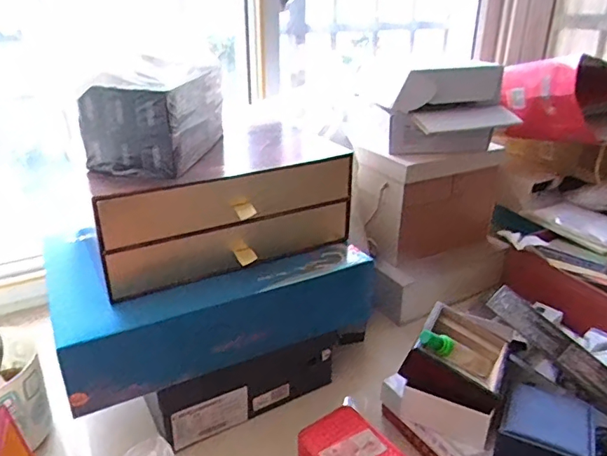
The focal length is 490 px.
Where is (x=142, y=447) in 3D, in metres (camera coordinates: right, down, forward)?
(-0.179, 0.244, 0.543)

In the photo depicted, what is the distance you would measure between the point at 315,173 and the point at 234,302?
0.719 ft

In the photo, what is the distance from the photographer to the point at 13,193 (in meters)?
0.946

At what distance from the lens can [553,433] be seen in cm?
50.5

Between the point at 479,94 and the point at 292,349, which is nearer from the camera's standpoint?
the point at 292,349

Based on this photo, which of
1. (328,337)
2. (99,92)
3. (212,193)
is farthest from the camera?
(328,337)

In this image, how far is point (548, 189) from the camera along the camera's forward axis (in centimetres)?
108.0

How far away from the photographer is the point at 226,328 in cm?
57.1

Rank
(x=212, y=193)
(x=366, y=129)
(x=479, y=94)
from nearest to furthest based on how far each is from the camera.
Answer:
(x=212, y=193), (x=479, y=94), (x=366, y=129)

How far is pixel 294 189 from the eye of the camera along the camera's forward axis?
704 mm

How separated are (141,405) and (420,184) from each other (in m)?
0.613

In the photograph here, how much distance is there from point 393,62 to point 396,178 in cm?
55.4

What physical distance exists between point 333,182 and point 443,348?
0.255 metres

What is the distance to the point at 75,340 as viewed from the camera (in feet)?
1.588

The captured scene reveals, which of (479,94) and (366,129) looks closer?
(479,94)

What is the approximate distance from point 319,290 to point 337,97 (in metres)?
0.822

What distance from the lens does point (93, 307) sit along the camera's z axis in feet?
1.722

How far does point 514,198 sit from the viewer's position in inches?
43.20

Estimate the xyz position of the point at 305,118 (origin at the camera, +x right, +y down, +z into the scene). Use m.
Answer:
(0.005, -0.312, 1.390)

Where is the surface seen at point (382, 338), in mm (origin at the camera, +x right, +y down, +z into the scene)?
(135, 189, 834)

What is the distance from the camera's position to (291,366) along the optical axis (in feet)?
2.212

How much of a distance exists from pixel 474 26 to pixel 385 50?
23.1cm

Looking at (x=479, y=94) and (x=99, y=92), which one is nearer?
(x=99, y=92)
